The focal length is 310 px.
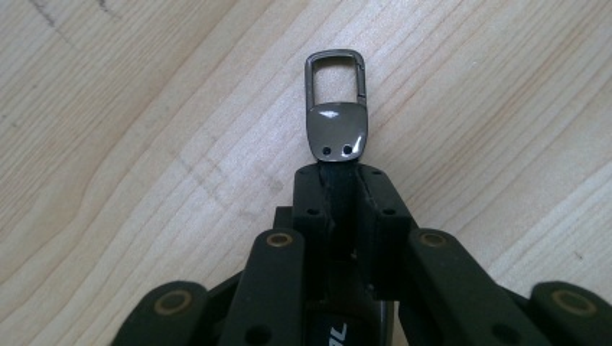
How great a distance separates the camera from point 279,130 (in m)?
0.122

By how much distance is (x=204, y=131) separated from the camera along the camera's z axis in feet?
0.409

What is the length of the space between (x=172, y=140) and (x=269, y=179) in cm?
4.2

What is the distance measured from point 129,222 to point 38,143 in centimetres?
5.1

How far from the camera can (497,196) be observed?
0.116 metres

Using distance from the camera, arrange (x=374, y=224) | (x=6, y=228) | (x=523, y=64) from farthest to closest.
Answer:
(x=6, y=228), (x=523, y=64), (x=374, y=224)

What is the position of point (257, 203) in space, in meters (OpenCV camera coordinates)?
(-0.019, 0.012, 0.125)

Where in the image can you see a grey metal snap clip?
(335, 101)

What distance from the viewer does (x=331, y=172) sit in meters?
0.093

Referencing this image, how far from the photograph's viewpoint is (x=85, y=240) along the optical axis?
0.432ft

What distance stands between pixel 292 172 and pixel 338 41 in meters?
0.053

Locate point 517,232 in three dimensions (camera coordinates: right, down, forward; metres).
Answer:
(0.079, 0.022, 0.117)

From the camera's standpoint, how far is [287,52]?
12.0 centimetres

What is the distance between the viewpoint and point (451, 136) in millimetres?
117

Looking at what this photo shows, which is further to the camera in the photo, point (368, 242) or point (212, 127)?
point (212, 127)

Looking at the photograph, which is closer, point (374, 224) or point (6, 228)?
point (374, 224)

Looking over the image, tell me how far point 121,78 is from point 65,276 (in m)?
0.088

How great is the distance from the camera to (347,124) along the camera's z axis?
91 mm
